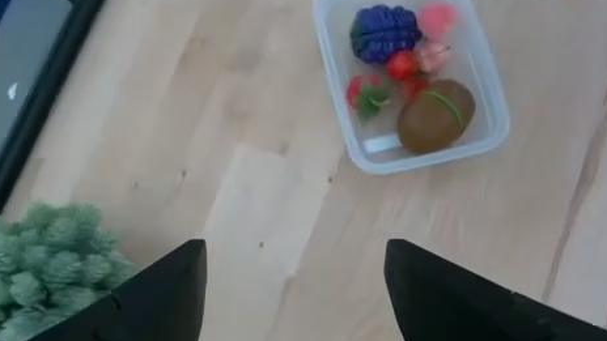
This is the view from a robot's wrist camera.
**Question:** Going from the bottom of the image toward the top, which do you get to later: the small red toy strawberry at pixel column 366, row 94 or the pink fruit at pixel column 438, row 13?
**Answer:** the pink fruit

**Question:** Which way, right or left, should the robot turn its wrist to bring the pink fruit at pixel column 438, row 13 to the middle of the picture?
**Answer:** right

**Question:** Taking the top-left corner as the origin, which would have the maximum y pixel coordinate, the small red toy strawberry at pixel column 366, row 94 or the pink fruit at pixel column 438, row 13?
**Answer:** the small red toy strawberry

